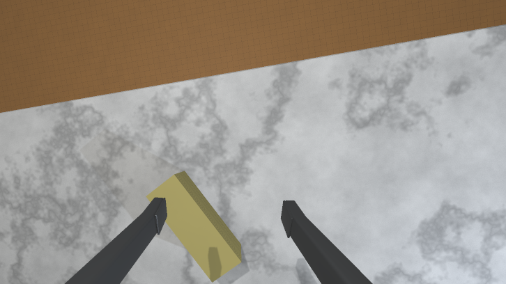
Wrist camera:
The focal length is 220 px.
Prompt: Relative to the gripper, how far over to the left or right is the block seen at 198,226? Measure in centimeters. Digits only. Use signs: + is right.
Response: -3.3

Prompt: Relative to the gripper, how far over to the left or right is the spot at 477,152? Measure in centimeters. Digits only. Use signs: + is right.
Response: 33.6

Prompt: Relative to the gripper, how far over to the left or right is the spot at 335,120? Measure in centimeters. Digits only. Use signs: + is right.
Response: 15.2

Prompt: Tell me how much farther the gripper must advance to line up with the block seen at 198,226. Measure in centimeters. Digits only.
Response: 8.9

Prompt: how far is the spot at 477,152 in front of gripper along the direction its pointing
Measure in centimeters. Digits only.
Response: 15.2

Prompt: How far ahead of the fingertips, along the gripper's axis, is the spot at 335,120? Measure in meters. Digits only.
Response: 0.176

